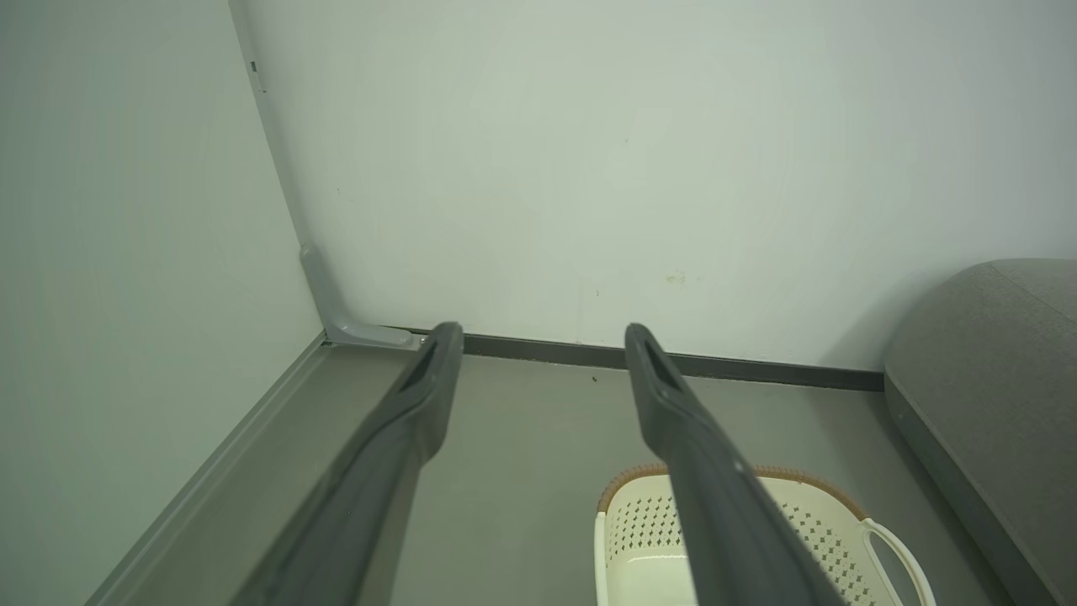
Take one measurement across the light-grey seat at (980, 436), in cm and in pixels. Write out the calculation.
True size: about 38.5 cm
Endpoints: (980, 264), (980, 548)
Size in pixels = 548 - 264 = 284 px
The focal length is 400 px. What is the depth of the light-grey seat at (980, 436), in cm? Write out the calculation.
Depth = focal length * true size / size in pixels = 400 * 38.5 / 284 = 54.2 cm
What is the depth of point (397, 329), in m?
0.752
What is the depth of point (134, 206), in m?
0.399
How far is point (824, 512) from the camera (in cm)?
45.0
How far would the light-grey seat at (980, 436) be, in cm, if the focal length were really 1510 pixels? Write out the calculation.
Depth = focal length * true size / size in pixels = 1510 * 38.5 / 284 = 204.7 cm
